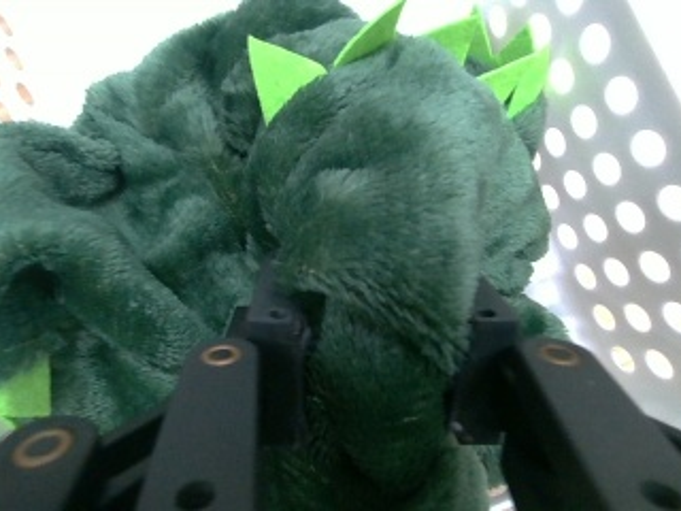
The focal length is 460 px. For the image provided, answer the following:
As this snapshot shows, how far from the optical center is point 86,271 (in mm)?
93

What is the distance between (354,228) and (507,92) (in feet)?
0.291

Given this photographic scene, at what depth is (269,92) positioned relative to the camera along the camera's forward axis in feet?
0.275

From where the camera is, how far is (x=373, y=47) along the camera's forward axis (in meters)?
0.083

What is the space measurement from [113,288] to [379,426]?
0.065 meters

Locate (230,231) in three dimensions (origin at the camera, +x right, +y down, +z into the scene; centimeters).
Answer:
(-3.2, -0.7, 13.4)

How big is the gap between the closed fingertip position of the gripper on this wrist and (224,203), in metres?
0.047

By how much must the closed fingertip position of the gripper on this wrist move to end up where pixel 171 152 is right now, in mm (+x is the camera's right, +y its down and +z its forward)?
(-54, -39, 24)

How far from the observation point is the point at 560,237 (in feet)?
0.517

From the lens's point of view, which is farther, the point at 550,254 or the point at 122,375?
the point at 550,254

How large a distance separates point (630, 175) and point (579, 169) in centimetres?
1.8

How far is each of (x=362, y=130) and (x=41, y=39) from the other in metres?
0.170

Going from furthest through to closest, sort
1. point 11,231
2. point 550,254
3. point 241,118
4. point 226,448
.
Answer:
point 550,254 > point 241,118 > point 11,231 > point 226,448

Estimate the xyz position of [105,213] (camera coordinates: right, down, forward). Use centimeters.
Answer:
(-7.1, -1.3, 13.6)

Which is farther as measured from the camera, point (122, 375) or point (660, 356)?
point (660, 356)

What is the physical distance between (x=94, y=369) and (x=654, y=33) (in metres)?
0.142

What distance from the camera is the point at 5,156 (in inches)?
4.35

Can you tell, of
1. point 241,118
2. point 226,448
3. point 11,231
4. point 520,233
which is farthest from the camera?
point 520,233

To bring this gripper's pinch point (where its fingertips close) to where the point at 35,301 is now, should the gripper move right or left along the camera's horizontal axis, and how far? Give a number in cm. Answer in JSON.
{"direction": "left", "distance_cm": 6.7}

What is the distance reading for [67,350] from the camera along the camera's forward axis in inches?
4.08

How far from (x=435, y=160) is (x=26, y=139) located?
11.7 cm

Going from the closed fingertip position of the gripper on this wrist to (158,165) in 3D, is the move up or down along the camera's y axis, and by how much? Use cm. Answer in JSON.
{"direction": "up", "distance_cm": 3.5}

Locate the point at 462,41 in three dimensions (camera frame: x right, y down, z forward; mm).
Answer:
(26, -46, 100)

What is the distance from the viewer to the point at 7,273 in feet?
0.284

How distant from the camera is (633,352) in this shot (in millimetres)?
145

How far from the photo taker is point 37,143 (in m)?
0.124

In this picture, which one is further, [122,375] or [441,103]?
[122,375]
